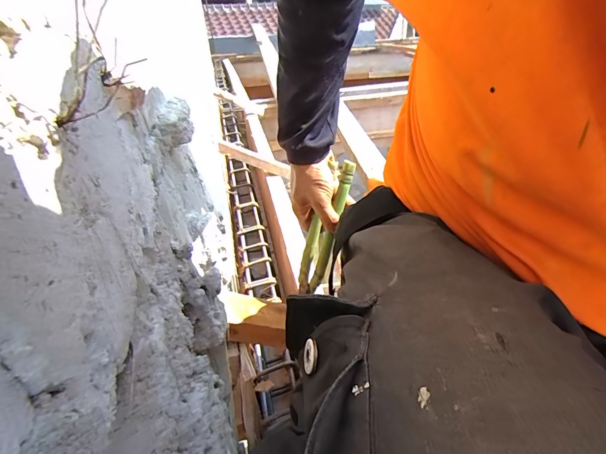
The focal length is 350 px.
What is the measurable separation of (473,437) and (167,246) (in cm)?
23.1

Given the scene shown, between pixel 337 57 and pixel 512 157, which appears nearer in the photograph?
pixel 512 157

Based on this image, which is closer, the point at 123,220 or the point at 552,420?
the point at 552,420

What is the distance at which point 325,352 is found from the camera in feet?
0.582

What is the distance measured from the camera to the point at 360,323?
0.175 m

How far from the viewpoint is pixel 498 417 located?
0.343 ft

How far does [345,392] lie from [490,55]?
15.1 centimetres

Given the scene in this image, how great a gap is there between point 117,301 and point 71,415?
52mm

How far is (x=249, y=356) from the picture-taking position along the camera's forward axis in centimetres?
46.3

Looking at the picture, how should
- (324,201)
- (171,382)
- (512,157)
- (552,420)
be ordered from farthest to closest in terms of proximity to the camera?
(324,201) > (171,382) > (512,157) > (552,420)

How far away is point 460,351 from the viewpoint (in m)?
0.131

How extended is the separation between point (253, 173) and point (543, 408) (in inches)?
47.75

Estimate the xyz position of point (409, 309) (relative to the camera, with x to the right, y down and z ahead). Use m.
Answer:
(0.051, 0.040, 0.167)

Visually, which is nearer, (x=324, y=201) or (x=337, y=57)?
(x=337, y=57)

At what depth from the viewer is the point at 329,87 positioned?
429 millimetres

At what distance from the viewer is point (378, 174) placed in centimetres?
110.4

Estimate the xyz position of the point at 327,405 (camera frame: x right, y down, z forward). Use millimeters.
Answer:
(10, 73, 145)

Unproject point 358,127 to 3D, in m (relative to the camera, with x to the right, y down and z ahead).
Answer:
(0.177, -0.309, 1.094)

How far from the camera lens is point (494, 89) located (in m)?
0.143

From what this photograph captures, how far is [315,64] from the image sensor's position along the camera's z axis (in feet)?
1.317

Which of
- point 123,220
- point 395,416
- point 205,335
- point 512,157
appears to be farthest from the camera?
point 205,335
